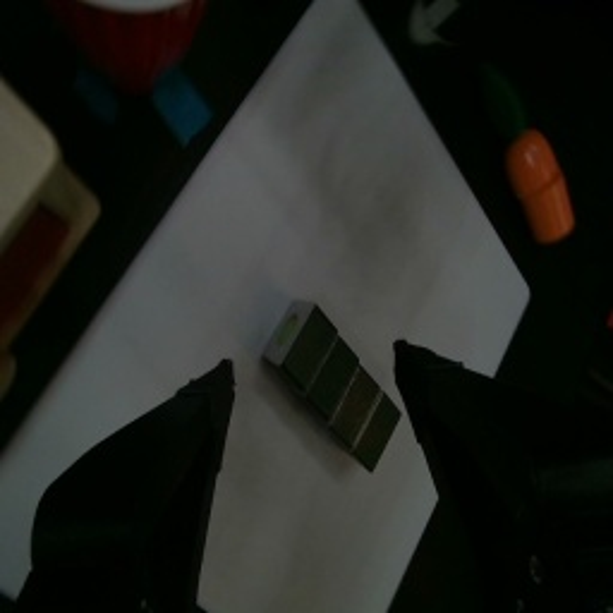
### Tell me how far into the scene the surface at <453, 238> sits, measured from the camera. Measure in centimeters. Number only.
30.4

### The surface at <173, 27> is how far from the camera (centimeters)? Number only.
15.2

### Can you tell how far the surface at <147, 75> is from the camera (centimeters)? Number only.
17.9

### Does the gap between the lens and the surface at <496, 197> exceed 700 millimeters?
No.

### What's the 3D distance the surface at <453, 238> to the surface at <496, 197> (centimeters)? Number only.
5.4

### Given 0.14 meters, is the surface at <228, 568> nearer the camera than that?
No.

